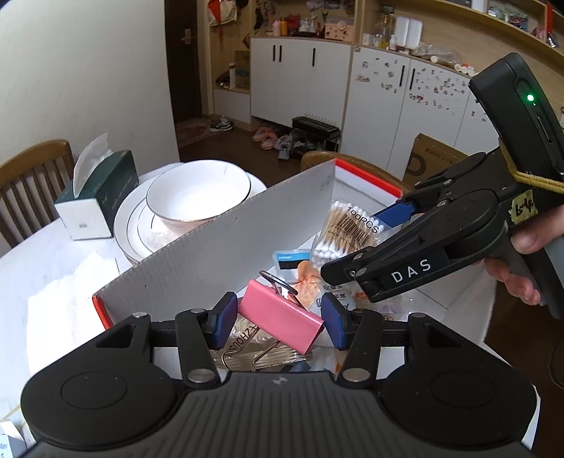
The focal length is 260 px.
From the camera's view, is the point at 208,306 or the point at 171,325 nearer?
the point at 171,325

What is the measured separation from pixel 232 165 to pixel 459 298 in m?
0.305

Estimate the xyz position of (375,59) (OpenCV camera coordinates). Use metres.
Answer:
(0.620, -1.131, 1.341)

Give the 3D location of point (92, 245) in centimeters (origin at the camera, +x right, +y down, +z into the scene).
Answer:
(-27.3, 1.4, 31.7)

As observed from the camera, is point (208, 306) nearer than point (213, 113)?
Yes

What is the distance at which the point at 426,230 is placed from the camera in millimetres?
121

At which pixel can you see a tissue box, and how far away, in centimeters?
(97, 197), 28.5 centimeters

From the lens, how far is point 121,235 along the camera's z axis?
0.266 metres

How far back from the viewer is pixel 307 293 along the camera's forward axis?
220mm

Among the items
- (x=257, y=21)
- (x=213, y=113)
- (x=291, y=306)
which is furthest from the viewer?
(x=213, y=113)

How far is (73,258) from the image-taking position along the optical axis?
295 mm

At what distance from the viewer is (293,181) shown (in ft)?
0.827

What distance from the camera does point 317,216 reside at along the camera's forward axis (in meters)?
0.322

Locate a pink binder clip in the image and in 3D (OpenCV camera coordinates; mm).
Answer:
(282, 319), at (2, 47, 143)

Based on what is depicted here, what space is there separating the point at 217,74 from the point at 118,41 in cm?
205.9

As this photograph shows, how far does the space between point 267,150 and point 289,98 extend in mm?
493

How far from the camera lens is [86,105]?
2.332 feet

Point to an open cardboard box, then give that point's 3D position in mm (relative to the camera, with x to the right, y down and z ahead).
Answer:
[219, 254], at (-52, 16, 224)

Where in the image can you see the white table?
[36,267]

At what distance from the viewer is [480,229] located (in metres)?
0.093

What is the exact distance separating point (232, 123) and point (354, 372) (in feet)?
9.163
